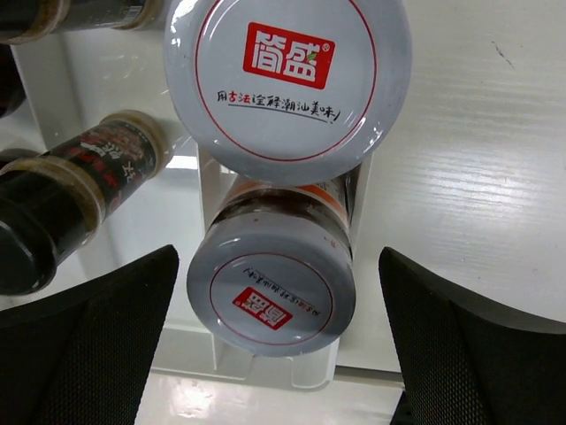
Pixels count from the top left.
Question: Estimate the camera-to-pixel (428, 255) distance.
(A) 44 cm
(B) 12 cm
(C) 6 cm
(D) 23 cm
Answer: (D)

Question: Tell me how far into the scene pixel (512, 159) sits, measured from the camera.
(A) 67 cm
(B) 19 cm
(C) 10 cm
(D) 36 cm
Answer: (B)

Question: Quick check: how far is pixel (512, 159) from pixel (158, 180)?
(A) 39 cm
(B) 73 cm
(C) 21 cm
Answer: (C)

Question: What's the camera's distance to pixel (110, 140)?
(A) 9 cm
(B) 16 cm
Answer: (B)

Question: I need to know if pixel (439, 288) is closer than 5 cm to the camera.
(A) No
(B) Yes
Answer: (A)

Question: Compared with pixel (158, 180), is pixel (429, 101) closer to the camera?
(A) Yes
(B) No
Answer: (A)

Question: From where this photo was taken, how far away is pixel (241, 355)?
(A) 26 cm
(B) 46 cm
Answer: (A)

